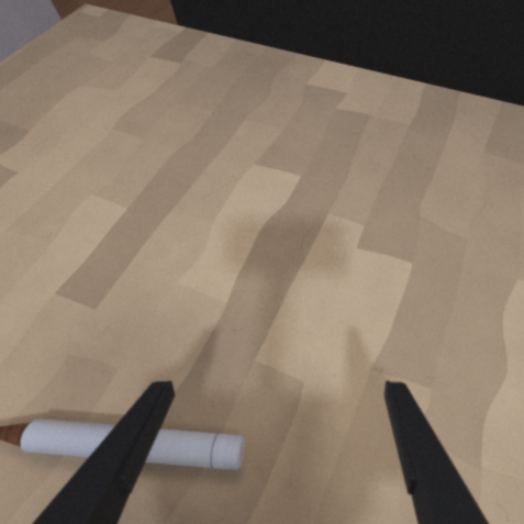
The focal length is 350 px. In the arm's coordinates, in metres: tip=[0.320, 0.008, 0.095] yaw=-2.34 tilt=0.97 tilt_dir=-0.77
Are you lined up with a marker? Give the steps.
Marker: pixel (92, 434)
Spot straight below the gripper: (290, 412)
Error right in the image: about -0.087 m
Error up in the image: about -0.011 m
Image right, in the arm's axes = (cos(yaw), sin(yaw)) = (cos(-2.34), sin(-2.34)) = (-0.696, -0.718)
Image up, in the arm's axes = (-sin(yaw), cos(yaw)) = (0.718, -0.696)
Move = error right * image right + error up * image up = -0.087 * (-0.696, -0.718) + (-0.011) * (0.718, -0.696) = (0.053, 0.070) m
Goal = tip + move = (0.320, 0.008) + (0.053, 0.070) = (0.373, 0.078) m
Length of the move = sqrt(0.053^2 + 0.070^2) = 0.088 m
Lined up (within 0.02 m)? 0.088 >= 0.02, so no
